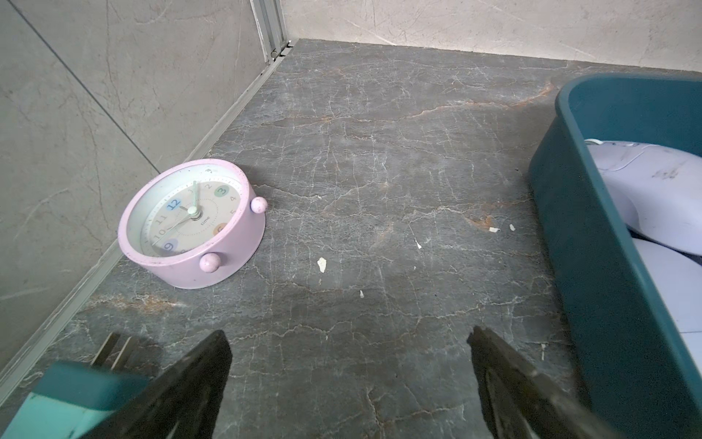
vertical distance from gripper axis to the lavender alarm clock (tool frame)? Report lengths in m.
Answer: Up: 0.004 m.
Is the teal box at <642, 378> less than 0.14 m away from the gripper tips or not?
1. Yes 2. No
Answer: 1
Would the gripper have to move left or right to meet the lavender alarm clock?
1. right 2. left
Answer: 2
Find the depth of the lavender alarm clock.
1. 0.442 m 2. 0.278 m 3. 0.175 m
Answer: 3
